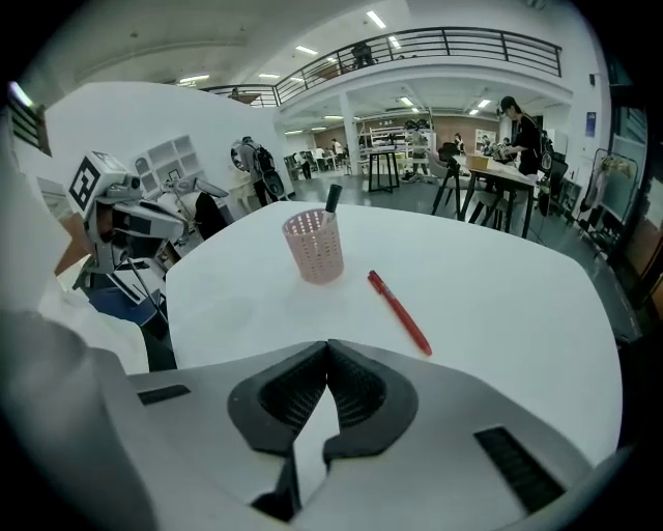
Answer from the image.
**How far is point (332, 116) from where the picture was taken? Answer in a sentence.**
From the viewpoint of this photo, point (332, 116) is 389.3cm away.

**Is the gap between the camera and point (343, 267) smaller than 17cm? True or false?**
false

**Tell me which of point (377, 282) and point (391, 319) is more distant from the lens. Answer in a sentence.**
In terms of distance to the camera, between point (377, 282) and point (391, 319) the larger belongs to point (377, 282).

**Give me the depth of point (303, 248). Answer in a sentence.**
The distance from the camera to point (303, 248) comes out to 22.6cm.

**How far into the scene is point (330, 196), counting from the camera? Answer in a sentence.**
In camera coordinates, point (330, 196) has a depth of 21.5cm.

